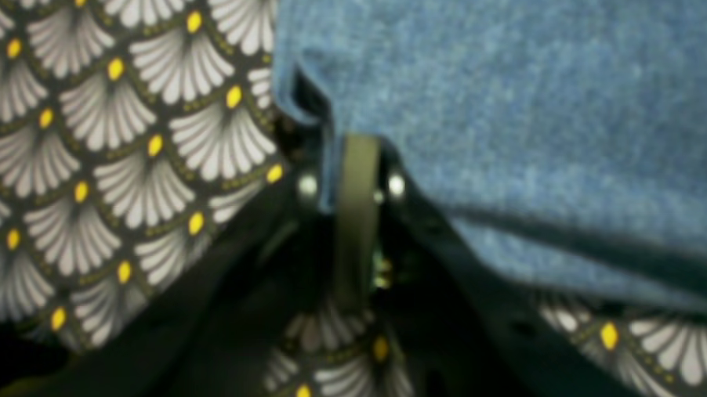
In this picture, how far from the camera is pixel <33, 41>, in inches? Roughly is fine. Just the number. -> 5
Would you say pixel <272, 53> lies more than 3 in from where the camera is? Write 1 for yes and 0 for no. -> 1
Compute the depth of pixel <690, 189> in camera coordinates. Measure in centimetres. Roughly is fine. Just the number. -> 10
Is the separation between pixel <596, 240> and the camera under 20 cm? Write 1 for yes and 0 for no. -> 1
